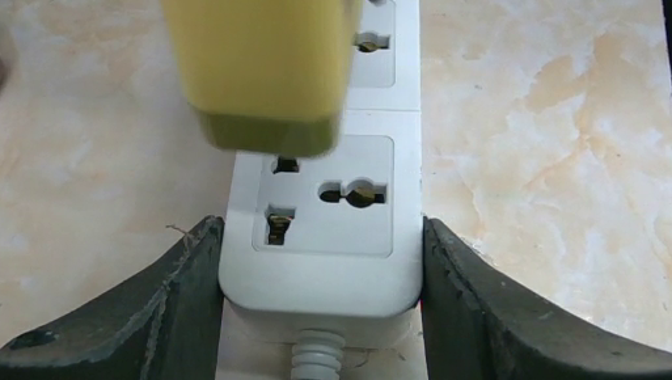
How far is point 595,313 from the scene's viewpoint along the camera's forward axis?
6.50 inches

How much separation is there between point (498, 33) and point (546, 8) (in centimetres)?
2.5

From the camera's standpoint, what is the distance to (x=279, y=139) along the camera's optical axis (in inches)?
3.66

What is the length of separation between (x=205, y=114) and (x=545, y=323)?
6.1 centimetres

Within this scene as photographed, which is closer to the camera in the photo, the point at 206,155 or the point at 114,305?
the point at 114,305

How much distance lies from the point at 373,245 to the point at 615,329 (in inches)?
3.15

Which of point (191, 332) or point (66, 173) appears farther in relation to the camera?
point (66, 173)

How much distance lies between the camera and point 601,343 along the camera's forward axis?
0.07 meters

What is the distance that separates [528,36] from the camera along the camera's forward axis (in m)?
0.21

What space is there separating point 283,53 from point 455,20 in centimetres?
15.0

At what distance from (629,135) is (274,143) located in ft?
0.49

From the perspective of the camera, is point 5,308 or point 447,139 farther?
point 447,139

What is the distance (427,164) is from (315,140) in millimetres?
97

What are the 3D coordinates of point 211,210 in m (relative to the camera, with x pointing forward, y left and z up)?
(0.173, 0.038, -0.006)

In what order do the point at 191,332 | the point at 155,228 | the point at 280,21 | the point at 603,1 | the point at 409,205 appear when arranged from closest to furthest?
the point at 280,21, the point at 191,332, the point at 409,205, the point at 155,228, the point at 603,1

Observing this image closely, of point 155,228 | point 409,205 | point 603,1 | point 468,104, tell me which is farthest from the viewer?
point 603,1

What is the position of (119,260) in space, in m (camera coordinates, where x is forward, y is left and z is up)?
(0.164, 0.063, -0.020)

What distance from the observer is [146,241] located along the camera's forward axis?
0.17 meters

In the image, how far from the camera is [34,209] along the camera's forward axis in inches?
6.67

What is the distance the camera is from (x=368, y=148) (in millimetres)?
148

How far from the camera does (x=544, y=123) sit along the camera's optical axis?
19.3cm

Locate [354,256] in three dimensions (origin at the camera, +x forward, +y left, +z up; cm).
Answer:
(13.3, -0.4, -1.5)

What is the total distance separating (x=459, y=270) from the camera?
0.359 ft
